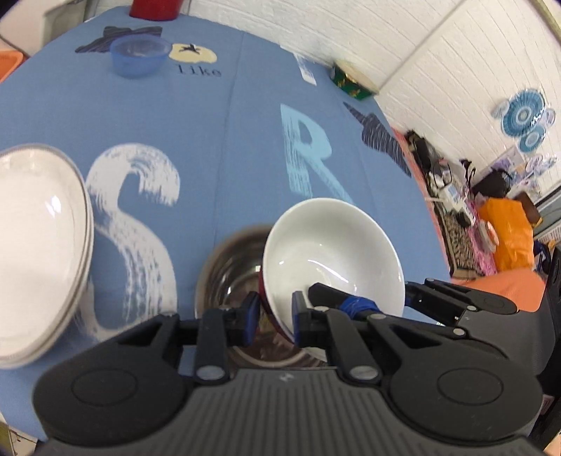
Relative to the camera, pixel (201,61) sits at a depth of 390 millimetres.
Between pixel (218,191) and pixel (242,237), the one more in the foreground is pixel (242,237).
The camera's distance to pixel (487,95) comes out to 731 millimetres.
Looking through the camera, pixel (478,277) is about 731 millimetres away.
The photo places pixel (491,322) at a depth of 126 millimetres.
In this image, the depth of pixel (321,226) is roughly 182 millimetres.
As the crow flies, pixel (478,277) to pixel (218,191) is 889 millimetres.
